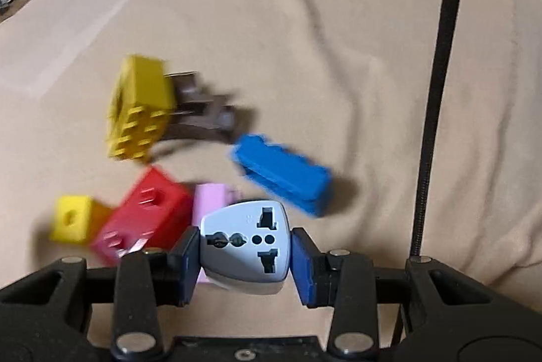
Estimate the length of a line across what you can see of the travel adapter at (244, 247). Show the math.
Physical span ~ 3.3 cm
Edges: (244, 202), (246, 293)
Span in pixels = sqrt((246 - 244)**2 + (293 - 202)**2) = 91 px
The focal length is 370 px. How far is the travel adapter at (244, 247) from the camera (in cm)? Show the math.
Distance from the camera = focal length * physical span / span in pixels = 370 * 3.3 / 91 = 13.4 cm
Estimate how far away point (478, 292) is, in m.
0.068
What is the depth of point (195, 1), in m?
0.412
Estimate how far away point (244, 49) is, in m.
0.333
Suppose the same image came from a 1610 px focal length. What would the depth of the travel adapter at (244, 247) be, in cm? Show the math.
Distance from the camera = focal length * physical span / span in pixels = 1610 * 3.3 / 91 = 58.4 cm
